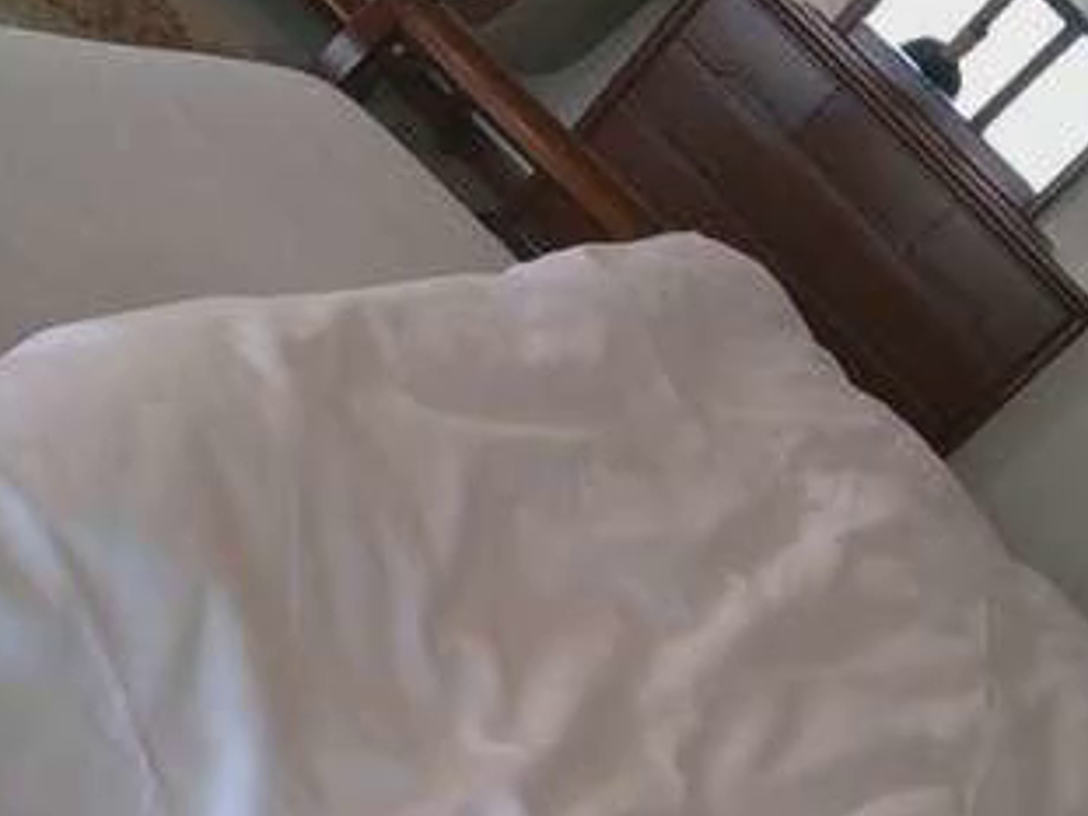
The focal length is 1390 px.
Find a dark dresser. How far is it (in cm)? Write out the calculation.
Position in the image: (750, 124)
Edge pixels: (652, 43), (1045, 363)
Size in the image = √((1045 - 652)² + (363 - 43)²) = 507 px
Real size ≈ 113.6 cm
Distance = focal length × real size / size in the image = 1390 × 113.6 / 507 = 311.4 cm
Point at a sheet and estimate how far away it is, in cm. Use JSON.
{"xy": [533, 586], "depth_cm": 66.4}
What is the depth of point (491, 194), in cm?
340.9
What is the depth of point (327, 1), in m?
2.953
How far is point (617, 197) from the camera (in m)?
1.758
